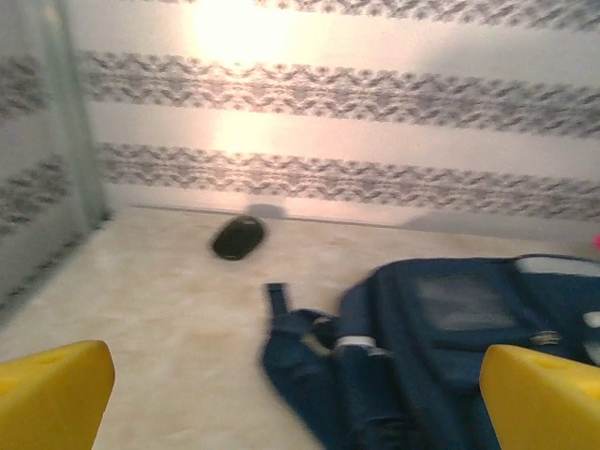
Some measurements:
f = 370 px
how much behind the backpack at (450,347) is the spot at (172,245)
21.9 cm.

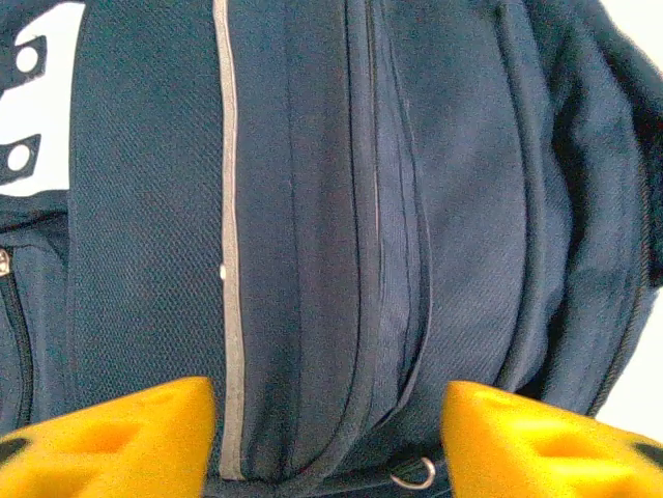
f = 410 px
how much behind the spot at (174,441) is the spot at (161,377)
7.4 cm.

